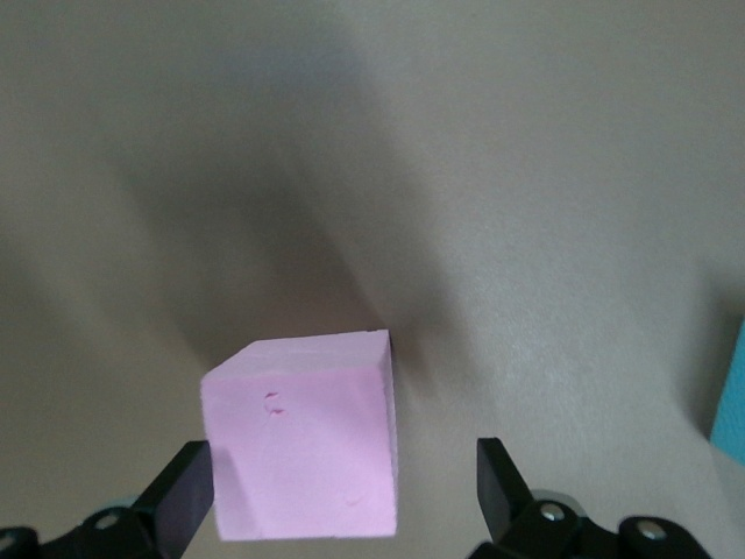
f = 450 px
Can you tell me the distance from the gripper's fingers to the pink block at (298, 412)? I'd put it at 2.7 cm.
